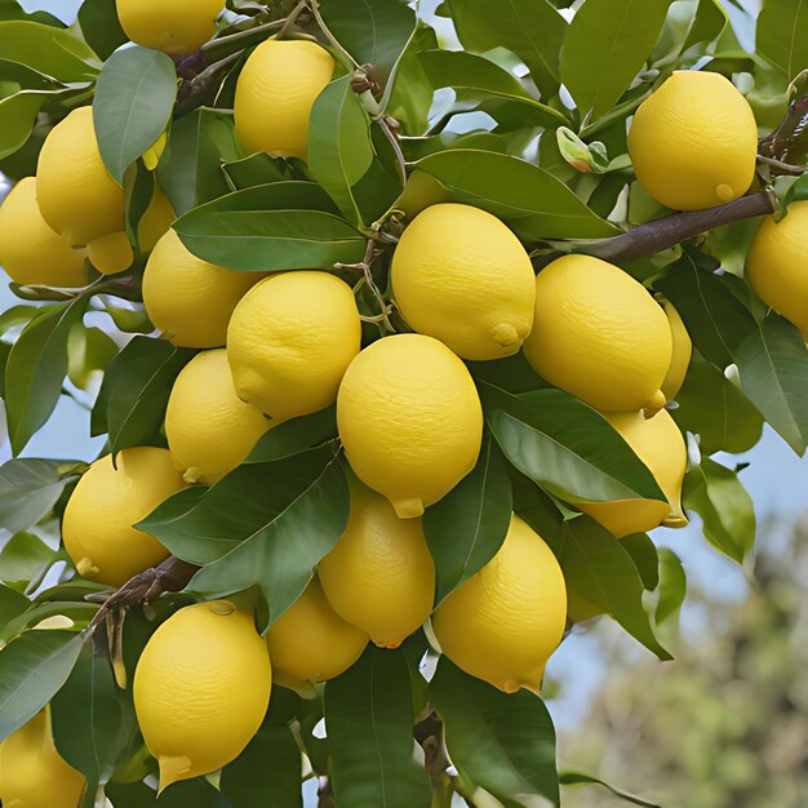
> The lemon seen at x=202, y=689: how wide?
0.063 m
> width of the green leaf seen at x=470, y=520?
0.035 m
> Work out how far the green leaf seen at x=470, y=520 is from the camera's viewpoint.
0.735 m
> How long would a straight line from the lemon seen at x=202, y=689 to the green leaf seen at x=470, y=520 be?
0.144 m
